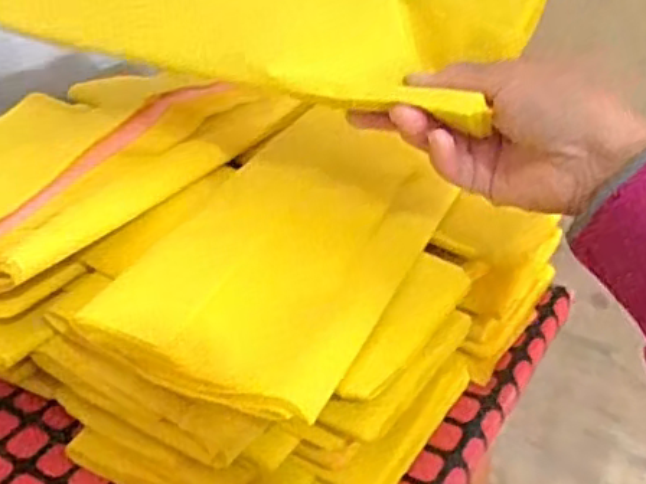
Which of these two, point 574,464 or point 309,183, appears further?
point 574,464

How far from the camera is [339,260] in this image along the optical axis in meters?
0.434

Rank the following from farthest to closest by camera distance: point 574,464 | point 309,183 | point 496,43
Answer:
point 574,464 → point 309,183 → point 496,43

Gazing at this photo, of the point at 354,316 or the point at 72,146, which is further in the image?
the point at 72,146

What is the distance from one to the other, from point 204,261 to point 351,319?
0.282ft

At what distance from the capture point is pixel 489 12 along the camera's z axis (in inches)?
16.02

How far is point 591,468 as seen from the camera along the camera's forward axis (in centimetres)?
95.1

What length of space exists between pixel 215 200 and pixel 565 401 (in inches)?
23.74

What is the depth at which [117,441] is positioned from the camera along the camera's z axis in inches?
17.10

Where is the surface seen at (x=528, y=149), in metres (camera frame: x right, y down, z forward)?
(0.096, -0.044, 0.378)

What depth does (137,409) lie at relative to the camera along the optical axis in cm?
40.4

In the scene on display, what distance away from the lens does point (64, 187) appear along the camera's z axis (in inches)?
18.30

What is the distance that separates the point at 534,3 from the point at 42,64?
0.509 m

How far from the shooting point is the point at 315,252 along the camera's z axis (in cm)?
43.8

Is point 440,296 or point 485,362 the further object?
point 485,362

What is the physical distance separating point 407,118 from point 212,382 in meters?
0.153

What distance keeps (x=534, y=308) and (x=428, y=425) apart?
0.150m

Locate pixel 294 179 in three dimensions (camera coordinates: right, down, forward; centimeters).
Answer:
(-1.7, -3.8, 49.2)

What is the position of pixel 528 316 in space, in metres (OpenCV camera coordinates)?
(0.140, 0.051, 0.549)

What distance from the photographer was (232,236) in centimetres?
44.8

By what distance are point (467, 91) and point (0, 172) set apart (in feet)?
0.976

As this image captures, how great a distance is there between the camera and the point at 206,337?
14.97 inches

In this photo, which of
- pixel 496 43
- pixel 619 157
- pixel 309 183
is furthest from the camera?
pixel 309 183
